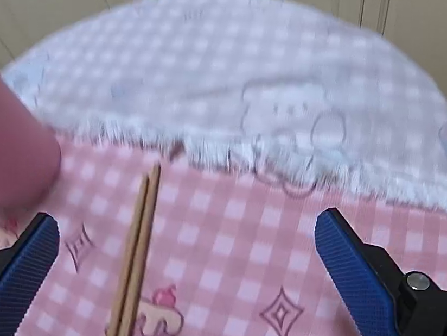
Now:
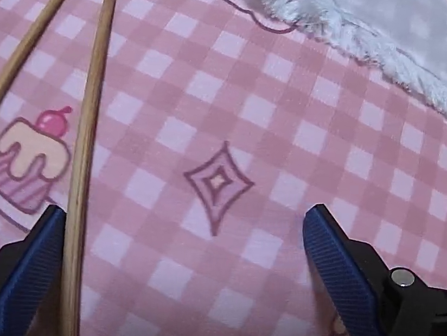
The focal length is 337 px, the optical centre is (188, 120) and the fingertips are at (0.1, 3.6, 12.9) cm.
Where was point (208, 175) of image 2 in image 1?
[274, 311]
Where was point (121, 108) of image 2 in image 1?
[209, 279]
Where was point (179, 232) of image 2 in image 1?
out of view
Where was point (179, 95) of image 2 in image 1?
[245, 263]
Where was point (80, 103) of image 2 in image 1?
[180, 281]
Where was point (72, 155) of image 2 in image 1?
[184, 316]
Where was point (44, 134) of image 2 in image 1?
[161, 306]
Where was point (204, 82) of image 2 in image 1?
[260, 249]
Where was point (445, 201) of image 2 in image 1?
[446, 277]
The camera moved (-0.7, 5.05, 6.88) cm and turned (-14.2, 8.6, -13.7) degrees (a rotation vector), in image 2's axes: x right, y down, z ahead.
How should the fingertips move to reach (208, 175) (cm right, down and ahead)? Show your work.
In image 1: (274, 311)
Lens distortion: too large to triangulate
Depth ≈ 12.4 cm
Right of the camera = (x − centre x) × depth ÷ focal length = (208 − 188) × 12.4 ÷ 337 = 0.7 cm
Down from the camera = (y − centre y) × depth ÷ focal length = (175 − 120) × 12.4 ÷ 337 = 2.0 cm
From the fingertips = (right, down, depth) − fingertips = (0.7, 2.0, 12.4) − (0.1, 3.6, 12.9) = (0.6, -1.6, -0.5) cm
Between the fingers? maybe
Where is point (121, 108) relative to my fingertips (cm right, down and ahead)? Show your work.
In image 1: (209, 279)
Lens distortion: too large to triangulate
Depth ≈ 13.5 cm
Right of the camera = (x − centre x) × depth ÷ focal length = (121 − 188) × 13.5 ÷ 337 = -2.7 cm
Down from the camera = (y − centre y) × depth ÷ focal length = (108 − 120) × 13.5 ÷ 337 = -0.5 cm
From the fingertips = (right, down, depth) − fingertips = (-2.7, -0.5, 13.5) − (0.1, 3.6, 12.9) = (-2.8, -4.1, 0.6) cm
Between the fingers? no
